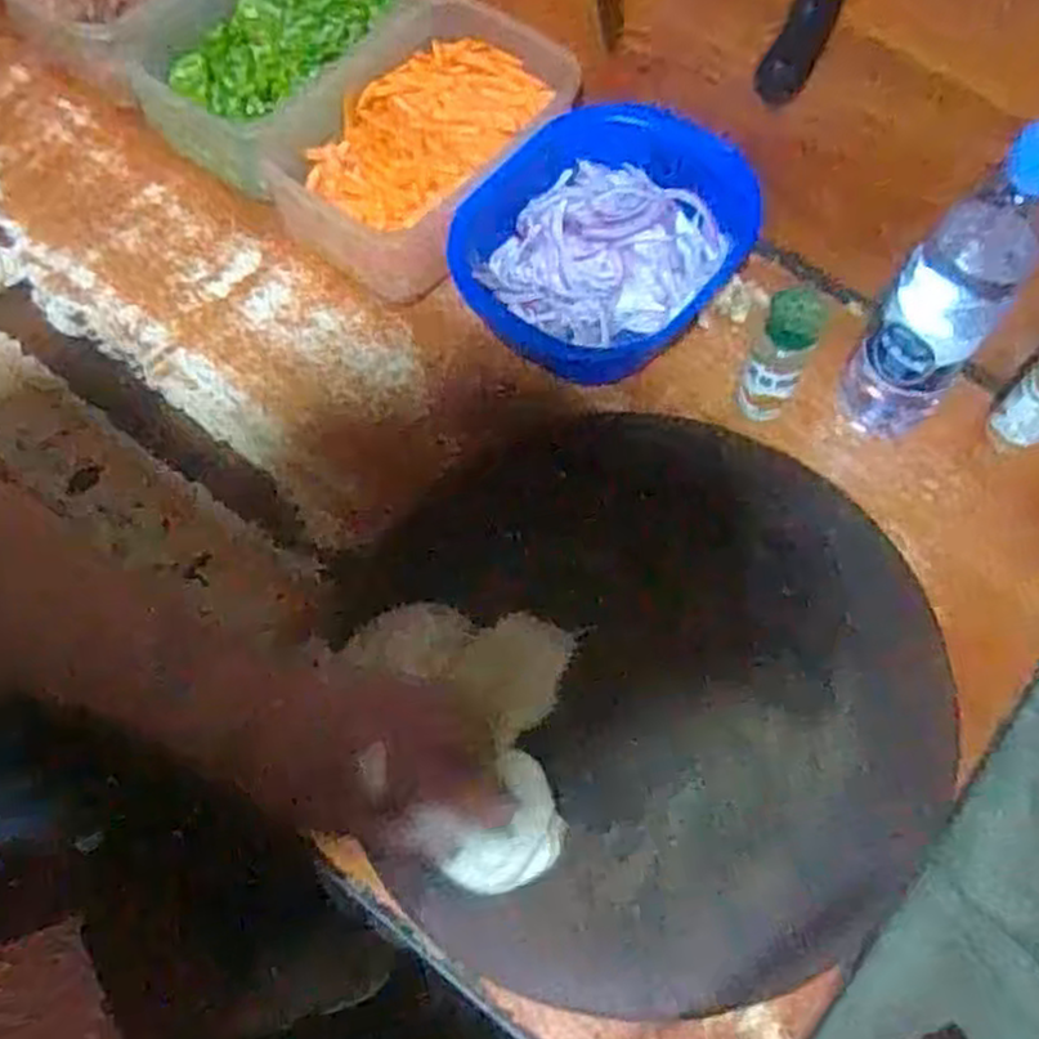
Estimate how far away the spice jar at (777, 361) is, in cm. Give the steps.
Endpoints: (808, 287), (751, 421)
Actual size: about 9.7 cm
Size in pixels = sqrt((808 - 751)^2 + (421 - 287)^2) = 146 px
Focal length: about 950 px
Depth = focal length * actual size / size in pixels = 950 * 9.7 / 146 = 63.1 cm
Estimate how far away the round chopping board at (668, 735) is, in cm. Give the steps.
Endpoints: (345, 622), (937, 622)
Actual size: about 35.3 cm
Size in pixels = 937 - 345 = 592 px
Depth = focal length * actual size / size in pixels = 950 * 35.3 / 592 = 56.6 cm
